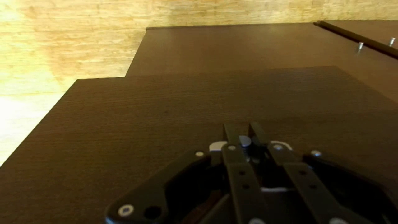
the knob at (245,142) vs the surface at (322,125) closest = knob at (245,142)
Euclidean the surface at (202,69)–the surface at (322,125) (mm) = 390
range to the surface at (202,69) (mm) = 557
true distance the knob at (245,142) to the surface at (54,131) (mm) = 170
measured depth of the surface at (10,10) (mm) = 877
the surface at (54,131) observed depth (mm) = 203
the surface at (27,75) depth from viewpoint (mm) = 1018
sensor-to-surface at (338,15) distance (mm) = 1008
